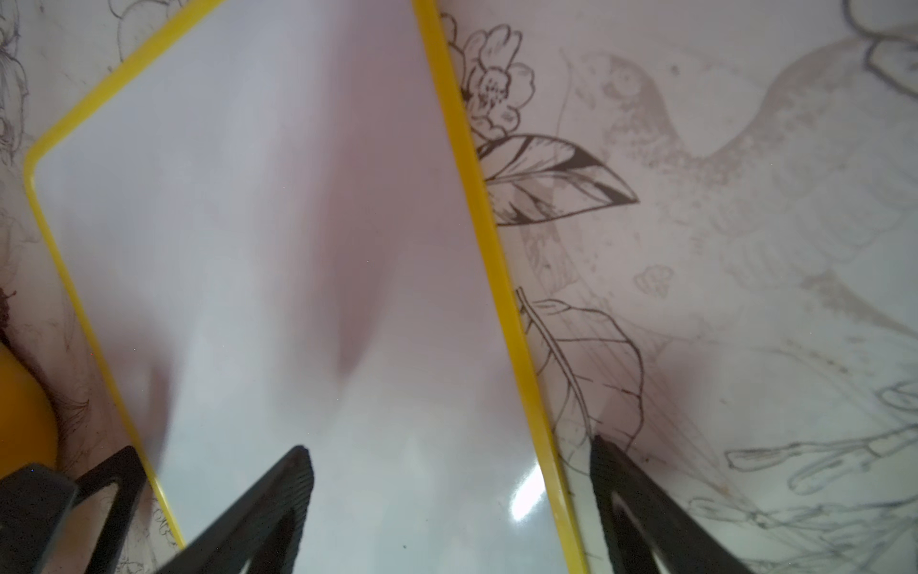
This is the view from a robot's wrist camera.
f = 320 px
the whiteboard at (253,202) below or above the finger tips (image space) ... Above
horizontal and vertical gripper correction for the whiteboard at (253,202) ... Left: 7.3 centimeters and up: 6.0 centimeters
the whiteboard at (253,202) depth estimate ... 11.7 centimeters
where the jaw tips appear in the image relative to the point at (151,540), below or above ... Above
